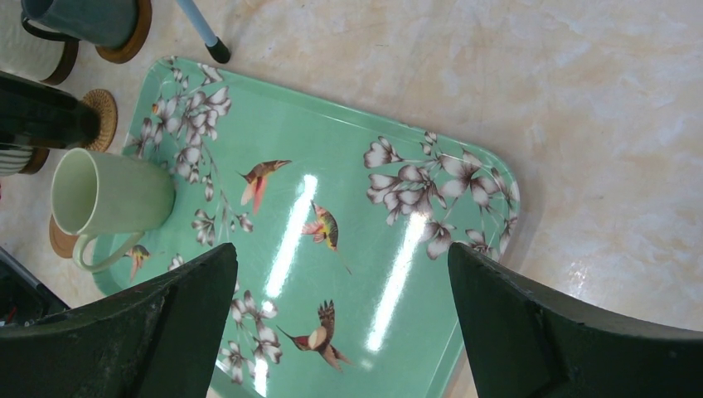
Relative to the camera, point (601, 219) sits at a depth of 24.6 cm.
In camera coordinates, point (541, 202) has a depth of 26.2 cm.
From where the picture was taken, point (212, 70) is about 39.4 cm away.
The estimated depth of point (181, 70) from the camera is 42.9 cm.
